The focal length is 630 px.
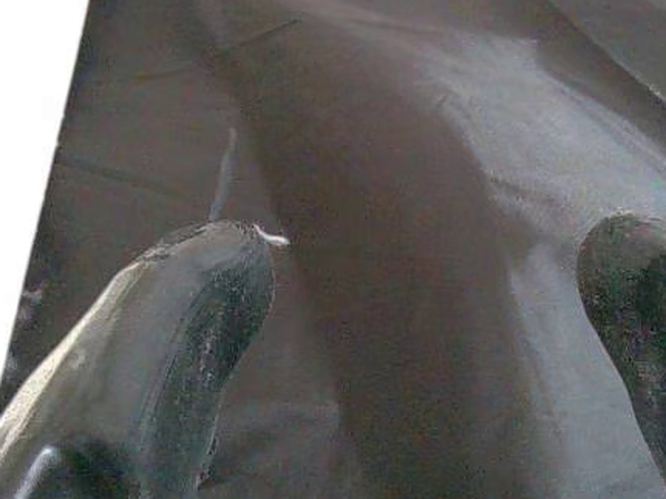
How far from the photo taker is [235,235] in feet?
0.290

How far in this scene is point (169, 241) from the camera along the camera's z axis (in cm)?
8.3

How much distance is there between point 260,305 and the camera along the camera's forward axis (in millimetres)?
94

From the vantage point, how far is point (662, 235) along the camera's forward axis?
80 millimetres

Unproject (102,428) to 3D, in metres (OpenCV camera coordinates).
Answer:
(-0.021, 0.016, 0.059)

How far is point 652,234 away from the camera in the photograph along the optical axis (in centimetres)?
8.2

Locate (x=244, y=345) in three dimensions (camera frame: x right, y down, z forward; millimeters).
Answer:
(-12, 13, 91)

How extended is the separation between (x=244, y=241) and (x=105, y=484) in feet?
0.123

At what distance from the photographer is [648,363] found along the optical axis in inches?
3.19

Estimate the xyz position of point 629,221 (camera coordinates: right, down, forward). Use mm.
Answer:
(43, -4, 88)

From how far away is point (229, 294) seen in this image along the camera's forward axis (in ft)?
0.267

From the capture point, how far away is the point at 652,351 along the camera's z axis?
79 mm

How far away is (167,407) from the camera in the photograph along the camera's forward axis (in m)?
0.066

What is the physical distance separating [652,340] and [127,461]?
6.4cm
